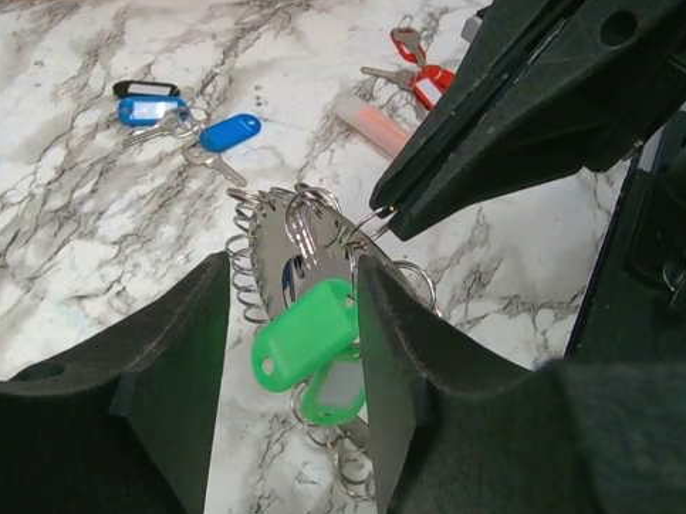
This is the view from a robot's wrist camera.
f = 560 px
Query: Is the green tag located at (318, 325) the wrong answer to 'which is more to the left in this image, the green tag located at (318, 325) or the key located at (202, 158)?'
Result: yes
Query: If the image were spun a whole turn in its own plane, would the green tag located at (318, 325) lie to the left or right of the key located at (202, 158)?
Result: right
